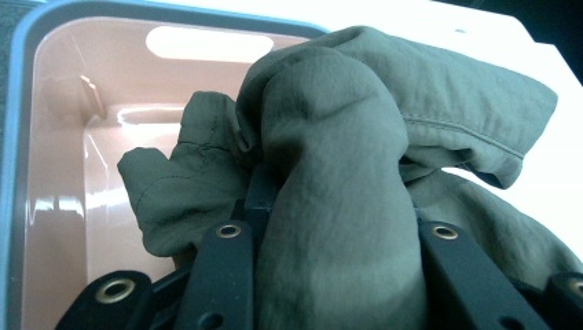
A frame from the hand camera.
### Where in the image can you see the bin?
(62, 138)

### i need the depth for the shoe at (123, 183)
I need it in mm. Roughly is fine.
The camera can't see the shoe from here.

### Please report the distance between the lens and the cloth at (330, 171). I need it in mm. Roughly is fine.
Approx. 70 millimetres

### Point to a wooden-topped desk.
I don't see a wooden-topped desk.

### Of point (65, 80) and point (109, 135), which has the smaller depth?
Point (65, 80)

